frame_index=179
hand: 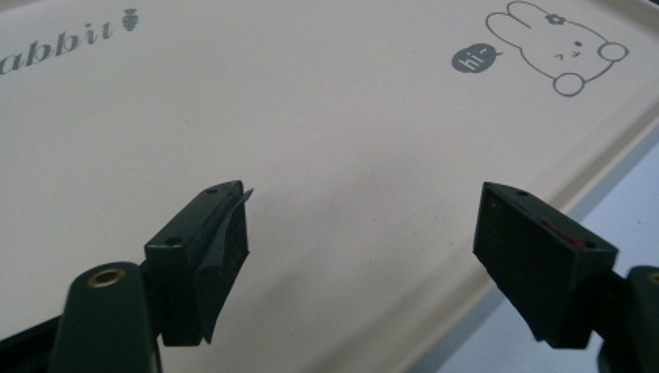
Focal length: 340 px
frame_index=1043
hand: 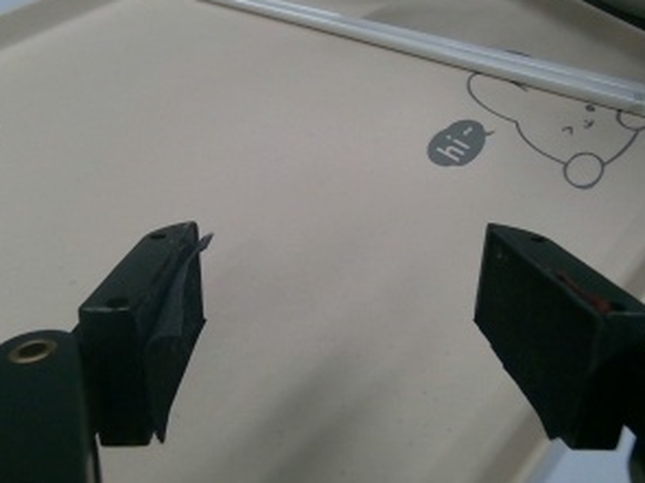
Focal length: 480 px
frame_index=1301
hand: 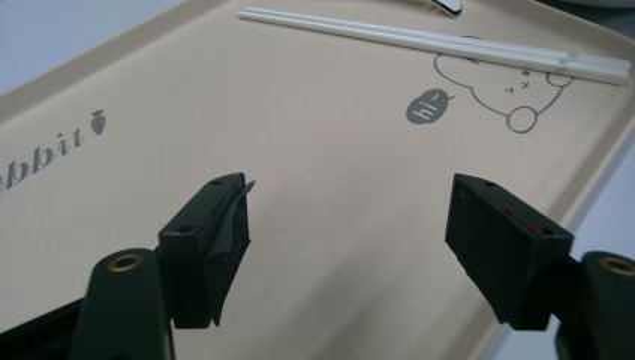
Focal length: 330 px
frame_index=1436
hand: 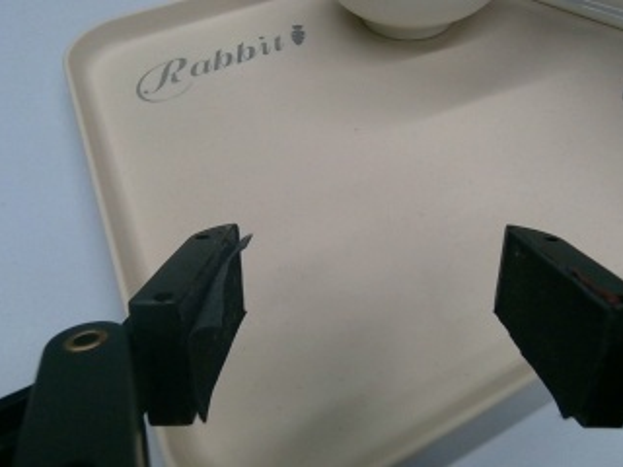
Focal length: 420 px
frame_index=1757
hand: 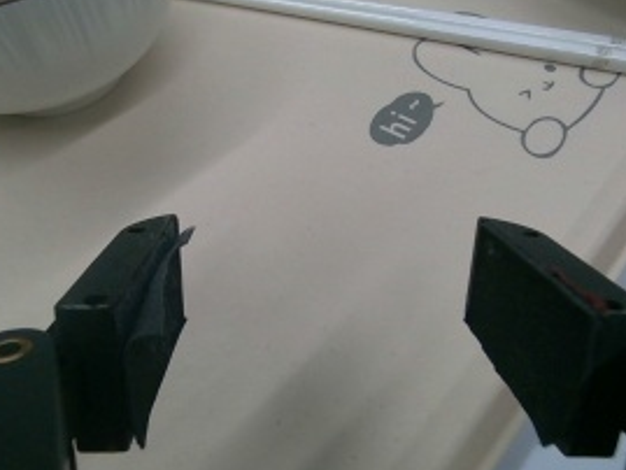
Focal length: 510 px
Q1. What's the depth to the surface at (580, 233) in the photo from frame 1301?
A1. 14.7 cm

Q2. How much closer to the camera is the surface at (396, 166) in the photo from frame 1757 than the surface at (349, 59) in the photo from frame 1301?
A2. 3.0 cm

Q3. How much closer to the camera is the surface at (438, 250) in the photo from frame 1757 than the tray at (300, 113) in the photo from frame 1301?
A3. 2.5 cm

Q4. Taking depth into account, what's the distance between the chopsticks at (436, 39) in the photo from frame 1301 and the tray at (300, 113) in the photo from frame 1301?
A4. 10.4 cm

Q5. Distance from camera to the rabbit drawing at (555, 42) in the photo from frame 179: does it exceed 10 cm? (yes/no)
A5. Yes

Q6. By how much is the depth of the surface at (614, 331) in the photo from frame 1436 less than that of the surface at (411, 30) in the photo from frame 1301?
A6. 15.2 cm

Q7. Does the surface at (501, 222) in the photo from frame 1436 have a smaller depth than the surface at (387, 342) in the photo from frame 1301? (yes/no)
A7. No

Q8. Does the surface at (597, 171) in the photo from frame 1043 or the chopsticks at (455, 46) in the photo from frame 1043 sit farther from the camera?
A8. The chopsticks at (455, 46) in the photo from frame 1043

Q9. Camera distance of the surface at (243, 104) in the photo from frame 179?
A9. 16.1 cm

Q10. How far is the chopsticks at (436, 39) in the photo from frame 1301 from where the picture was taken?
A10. 21.0 cm

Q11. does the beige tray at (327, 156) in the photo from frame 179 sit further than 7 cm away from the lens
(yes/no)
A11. Yes

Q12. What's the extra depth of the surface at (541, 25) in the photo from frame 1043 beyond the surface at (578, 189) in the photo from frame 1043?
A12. 5.5 cm

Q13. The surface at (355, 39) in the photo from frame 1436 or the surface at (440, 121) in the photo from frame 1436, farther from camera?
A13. The surface at (355, 39) in the photo from frame 1436

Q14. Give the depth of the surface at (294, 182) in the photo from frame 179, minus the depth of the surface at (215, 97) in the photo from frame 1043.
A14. -6.1 cm

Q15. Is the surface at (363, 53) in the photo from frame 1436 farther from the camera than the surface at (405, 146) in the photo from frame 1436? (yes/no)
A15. Yes

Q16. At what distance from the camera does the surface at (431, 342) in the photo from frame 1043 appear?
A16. 15.3 cm

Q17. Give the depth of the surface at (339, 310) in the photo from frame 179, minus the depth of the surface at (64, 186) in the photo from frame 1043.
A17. -5.5 cm

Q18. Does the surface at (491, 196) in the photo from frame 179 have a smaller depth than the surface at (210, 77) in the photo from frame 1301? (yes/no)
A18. Yes

